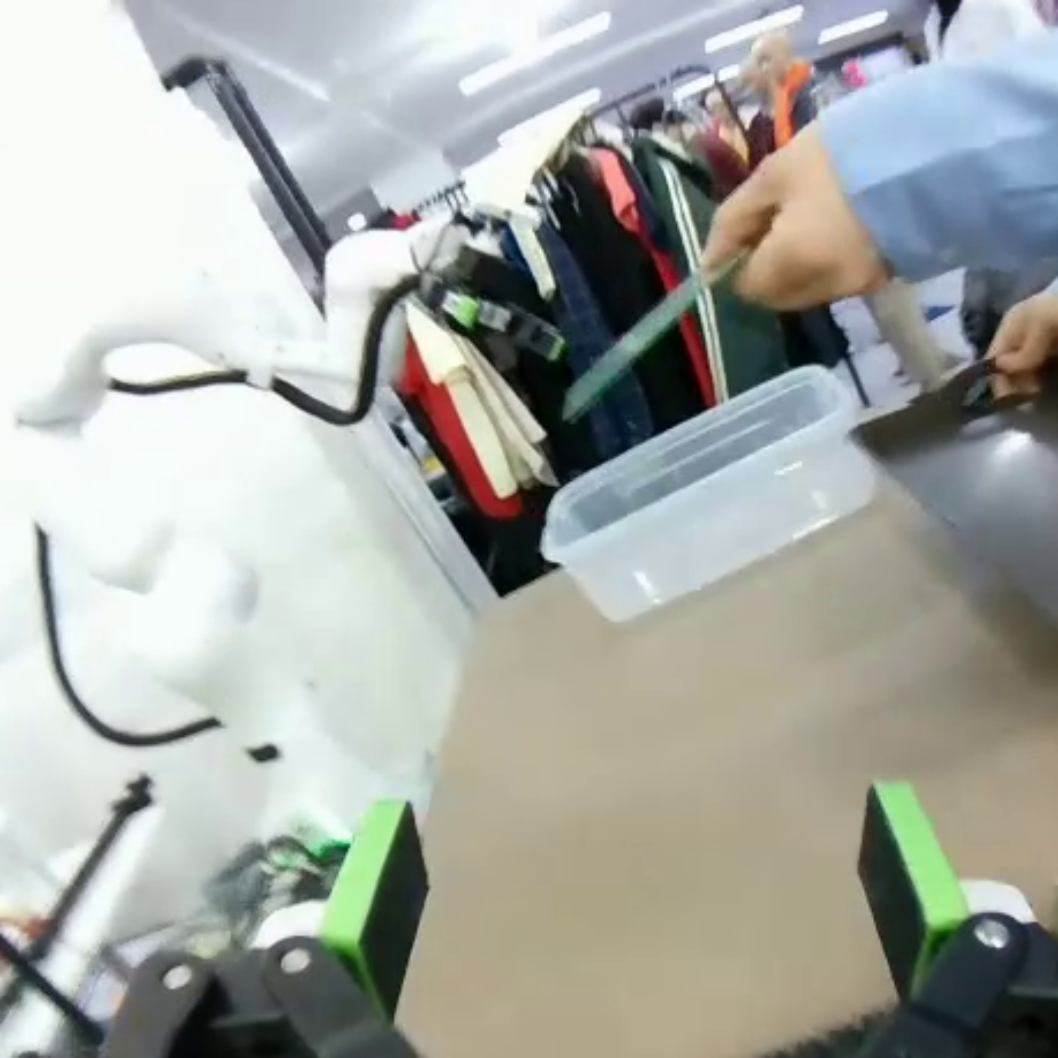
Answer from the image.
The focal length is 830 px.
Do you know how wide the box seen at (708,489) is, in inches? 11.4
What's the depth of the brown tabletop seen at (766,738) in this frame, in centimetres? 55.2
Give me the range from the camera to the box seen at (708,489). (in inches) 28.5
